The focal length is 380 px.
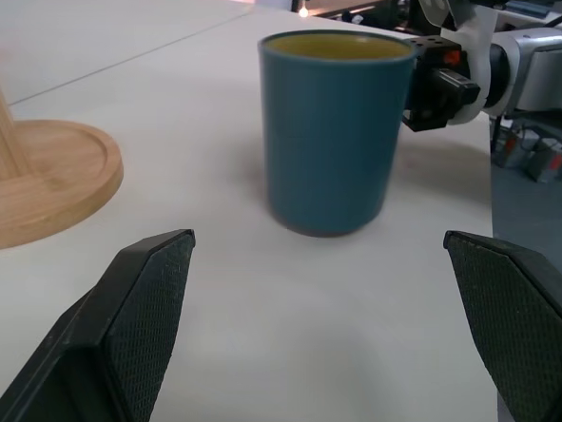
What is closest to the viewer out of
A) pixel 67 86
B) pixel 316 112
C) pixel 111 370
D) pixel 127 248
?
pixel 111 370

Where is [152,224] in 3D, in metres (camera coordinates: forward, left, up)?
(0.219, 0.074, -0.008)

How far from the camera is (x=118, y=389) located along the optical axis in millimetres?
62

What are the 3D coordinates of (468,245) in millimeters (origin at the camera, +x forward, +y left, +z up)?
(87, -44, -8)

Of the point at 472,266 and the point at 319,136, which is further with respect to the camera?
the point at 319,136

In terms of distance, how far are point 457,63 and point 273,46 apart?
124 millimetres

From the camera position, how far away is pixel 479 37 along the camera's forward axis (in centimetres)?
23.1

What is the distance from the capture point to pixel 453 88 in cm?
21.9

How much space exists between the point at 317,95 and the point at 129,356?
0.133m

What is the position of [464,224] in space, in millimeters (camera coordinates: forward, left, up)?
(234, -116, -9)

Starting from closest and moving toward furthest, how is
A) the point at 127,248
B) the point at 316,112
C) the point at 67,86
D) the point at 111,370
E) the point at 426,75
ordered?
1. the point at 111,370
2. the point at 127,248
3. the point at 316,112
4. the point at 426,75
5. the point at 67,86

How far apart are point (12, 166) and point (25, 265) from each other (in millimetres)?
71

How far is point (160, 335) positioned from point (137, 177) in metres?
0.196

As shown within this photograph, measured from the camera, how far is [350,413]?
13.7 cm

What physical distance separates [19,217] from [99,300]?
18.1cm

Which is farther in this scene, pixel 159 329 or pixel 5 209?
pixel 5 209

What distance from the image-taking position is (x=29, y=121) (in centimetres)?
27.4

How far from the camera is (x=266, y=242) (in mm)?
210

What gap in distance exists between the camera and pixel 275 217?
0.743 feet

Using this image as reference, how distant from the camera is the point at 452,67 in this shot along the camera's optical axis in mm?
237

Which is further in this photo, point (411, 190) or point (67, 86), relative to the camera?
point (67, 86)

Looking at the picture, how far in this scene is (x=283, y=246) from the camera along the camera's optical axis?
0.682 feet

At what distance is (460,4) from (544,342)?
234 millimetres
